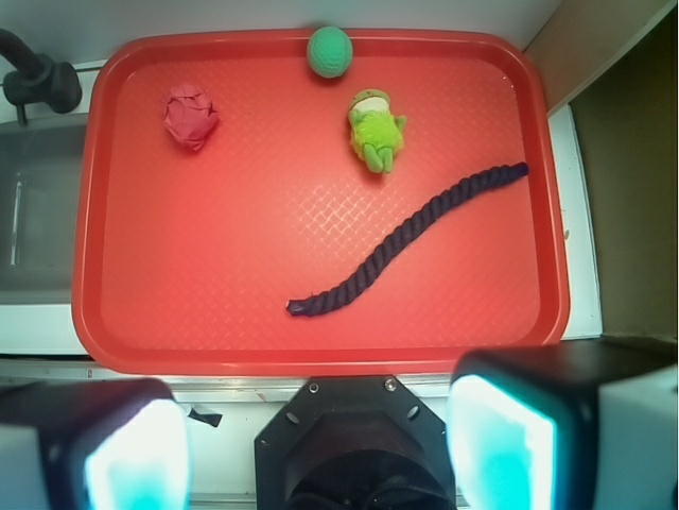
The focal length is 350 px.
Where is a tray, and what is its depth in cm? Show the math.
Location: (212, 351)
Edges: (80, 203), (558, 203)
Size in pixels = 558 - 80 = 478 px
Physical size: about 40.8 cm
Distance from the camera = focal length * physical size / size in pixels = 350 * 40.8 / 478 = 29.9 cm
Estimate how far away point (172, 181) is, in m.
0.299
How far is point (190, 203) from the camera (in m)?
0.297
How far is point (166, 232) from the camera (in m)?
0.294
